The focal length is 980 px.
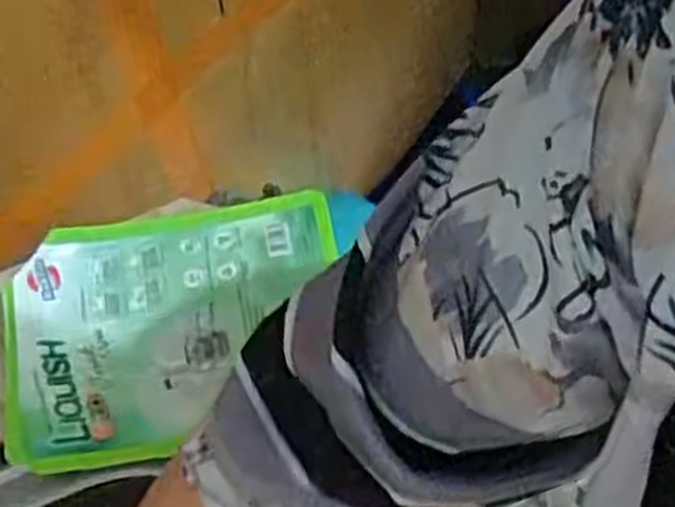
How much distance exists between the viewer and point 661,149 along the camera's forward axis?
23.5cm

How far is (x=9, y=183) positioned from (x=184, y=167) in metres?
0.21

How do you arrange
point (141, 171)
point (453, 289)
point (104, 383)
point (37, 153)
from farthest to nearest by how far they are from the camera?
1. point (141, 171)
2. point (37, 153)
3. point (104, 383)
4. point (453, 289)

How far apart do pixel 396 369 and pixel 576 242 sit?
89 millimetres

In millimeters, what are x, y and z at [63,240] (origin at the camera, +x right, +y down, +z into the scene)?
(-170, -8, 598)

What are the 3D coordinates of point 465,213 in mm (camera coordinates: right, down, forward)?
(38, -12, 292)

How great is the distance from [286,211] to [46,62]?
0.983 ft

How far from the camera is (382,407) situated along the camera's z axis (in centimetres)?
32.5

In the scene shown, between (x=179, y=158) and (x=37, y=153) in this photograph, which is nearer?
(x=37, y=153)

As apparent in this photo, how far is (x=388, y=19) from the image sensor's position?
45.08 inches

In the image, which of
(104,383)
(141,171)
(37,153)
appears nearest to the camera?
(104,383)

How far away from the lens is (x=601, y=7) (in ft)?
0.82

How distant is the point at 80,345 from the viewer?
57.8 centimetres

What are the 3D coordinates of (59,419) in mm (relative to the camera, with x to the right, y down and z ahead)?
(-159, 95, 551)

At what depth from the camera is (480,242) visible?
28.6cm

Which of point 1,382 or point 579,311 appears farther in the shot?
point 1,382

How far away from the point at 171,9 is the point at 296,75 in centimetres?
27.5

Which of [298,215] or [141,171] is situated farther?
[141,171]

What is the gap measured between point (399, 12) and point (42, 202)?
1.539 ft

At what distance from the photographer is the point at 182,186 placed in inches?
42.79

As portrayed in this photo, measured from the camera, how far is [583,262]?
0.848ft

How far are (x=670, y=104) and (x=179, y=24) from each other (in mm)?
680

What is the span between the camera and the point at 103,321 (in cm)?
58.7
